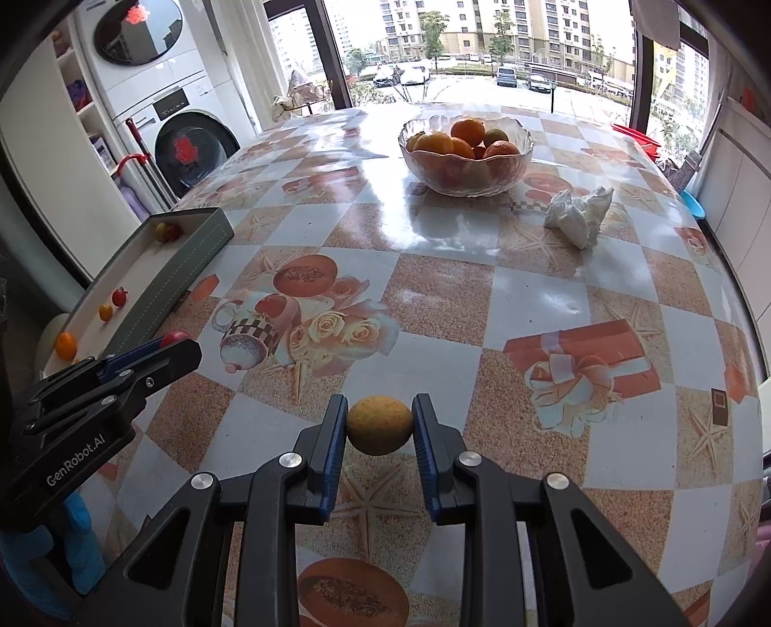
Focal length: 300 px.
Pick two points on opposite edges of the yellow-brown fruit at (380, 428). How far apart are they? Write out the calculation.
True size ≈ 2.4 cm
Edges: (380, 395), (380, 456)
Apparent size = 456 - 395 = 61 px
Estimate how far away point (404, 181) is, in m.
0.26
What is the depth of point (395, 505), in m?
0.12
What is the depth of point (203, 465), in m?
0.14
